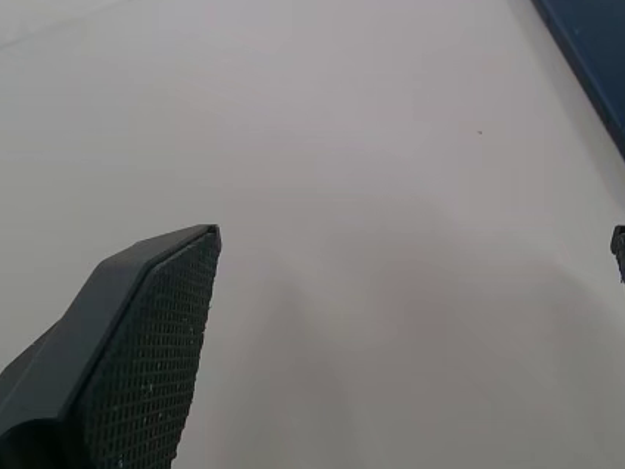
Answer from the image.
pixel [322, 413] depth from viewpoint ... 12.2 centimeters
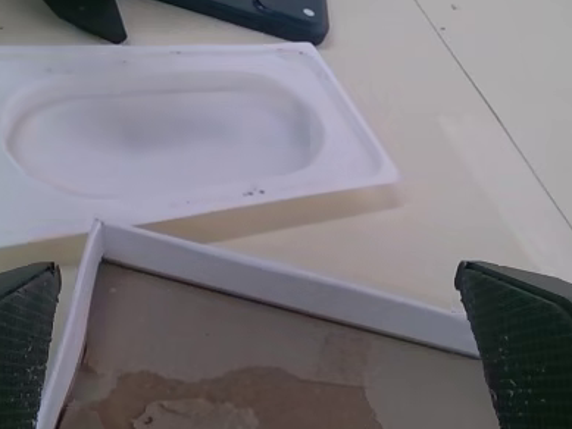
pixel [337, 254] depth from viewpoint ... 22.6 centimeters
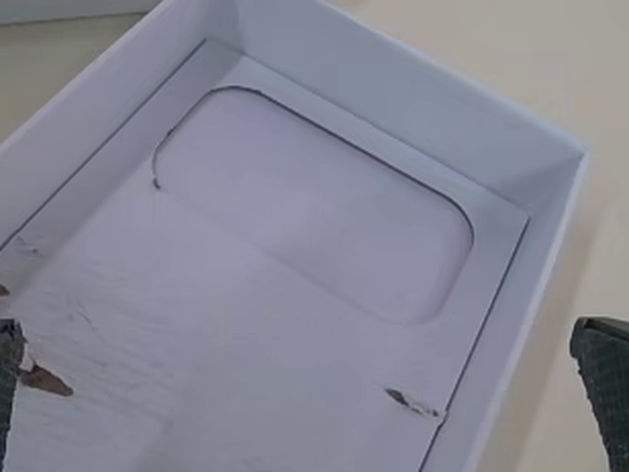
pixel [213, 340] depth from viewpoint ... 16.9 centimeters
